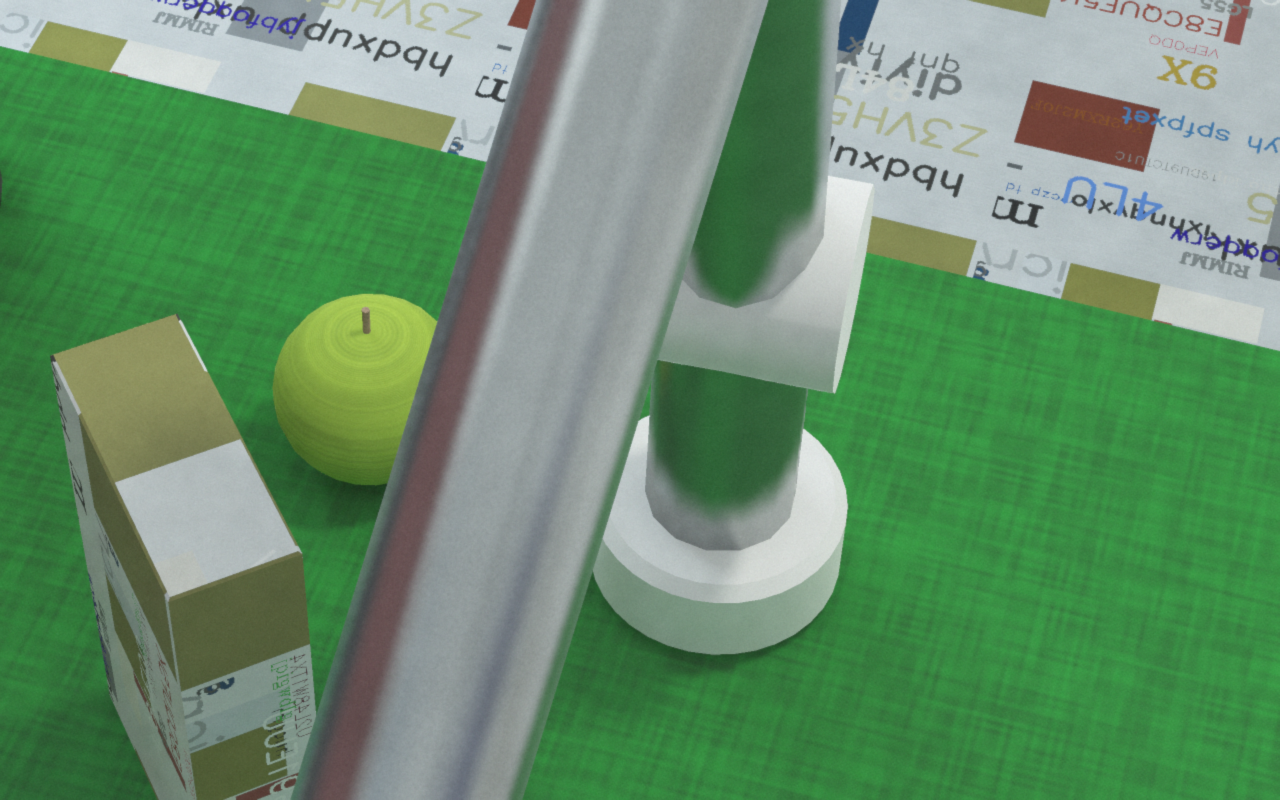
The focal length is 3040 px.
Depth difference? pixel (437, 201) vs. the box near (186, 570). 30.4 cm
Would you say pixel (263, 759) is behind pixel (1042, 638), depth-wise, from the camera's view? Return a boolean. false
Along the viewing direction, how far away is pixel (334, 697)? 62.0 cm
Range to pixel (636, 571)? 92.5 cm
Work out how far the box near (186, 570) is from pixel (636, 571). 20.0 cm
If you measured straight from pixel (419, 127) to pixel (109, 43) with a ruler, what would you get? 21.9 cm
